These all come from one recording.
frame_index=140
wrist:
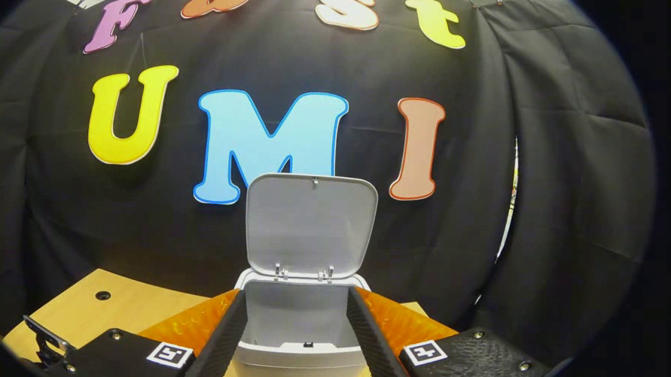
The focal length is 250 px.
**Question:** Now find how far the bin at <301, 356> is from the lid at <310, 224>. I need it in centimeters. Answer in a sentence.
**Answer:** The real-world distance between the lid at <310, 224> and the bin at <301, 356> is approximately 20.6 centimetres.

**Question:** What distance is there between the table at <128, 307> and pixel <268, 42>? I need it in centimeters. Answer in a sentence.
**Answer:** Measured in 3D, the distance from the table at <128, 307> to pixel <268, 42> is 88.4 centimetres.

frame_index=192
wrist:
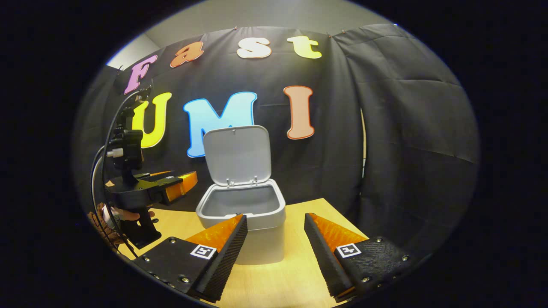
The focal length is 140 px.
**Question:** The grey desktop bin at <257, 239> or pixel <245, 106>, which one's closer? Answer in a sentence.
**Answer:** Between pixel <245, 106> and the grey desktop bin at <257, 239>, the lens is nearest to the grey desktop bin at <257, 239>.

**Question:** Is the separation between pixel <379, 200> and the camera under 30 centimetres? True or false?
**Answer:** false

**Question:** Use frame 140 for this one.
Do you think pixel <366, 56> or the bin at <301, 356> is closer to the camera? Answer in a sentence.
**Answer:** From the camera's viewpoint, the closer of pixel <366, 56> and the bin at <301, 356> is the bin at <301, 356>.

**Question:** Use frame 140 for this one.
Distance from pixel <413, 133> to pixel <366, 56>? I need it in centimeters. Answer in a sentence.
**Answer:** The distance from pixel <366, 56> to pixel <413, 133> is 26.0 centimetres.

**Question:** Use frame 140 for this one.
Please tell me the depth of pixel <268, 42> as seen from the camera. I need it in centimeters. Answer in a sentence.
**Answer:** Pixel <268, 42> sits 48.5 centimetres from the camera.

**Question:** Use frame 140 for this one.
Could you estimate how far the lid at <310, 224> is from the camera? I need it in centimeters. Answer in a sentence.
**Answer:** The photo places the lid at <310, 224> at a depth of 34.1 centimetres.

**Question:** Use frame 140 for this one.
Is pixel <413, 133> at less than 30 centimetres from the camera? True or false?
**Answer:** false

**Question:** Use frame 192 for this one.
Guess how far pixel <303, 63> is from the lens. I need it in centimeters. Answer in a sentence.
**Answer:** The estimated depth of pixel <303, 63> from the camera is 56.5 centimetres.

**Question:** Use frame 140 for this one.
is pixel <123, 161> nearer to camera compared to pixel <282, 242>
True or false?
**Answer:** false

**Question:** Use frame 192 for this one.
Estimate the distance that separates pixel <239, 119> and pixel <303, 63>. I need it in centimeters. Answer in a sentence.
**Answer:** Measured in 3D, the distance from pixel <239, 119> to pixel <303, 63> is 50.8 centimetres.

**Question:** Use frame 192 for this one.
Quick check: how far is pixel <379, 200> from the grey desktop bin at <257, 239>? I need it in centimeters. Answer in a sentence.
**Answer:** distance from pixel <379, 200> to the grey desktop bin at <257, 239> is roughly 63.8 centimetres

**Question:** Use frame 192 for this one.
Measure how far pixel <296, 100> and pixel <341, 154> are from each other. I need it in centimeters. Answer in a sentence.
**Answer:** The vector from pixel <296, 100> to pixel <341, 154> has a length of 39.7 centimetres.

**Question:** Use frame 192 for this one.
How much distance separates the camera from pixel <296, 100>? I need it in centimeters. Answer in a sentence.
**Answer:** The distance between the lens and pixel <296, 100> is 59.3 centimetres.

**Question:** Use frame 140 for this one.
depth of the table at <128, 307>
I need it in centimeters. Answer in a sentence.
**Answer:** The distance from the camera to the table at <128, 307> is 38.0 centimetres.

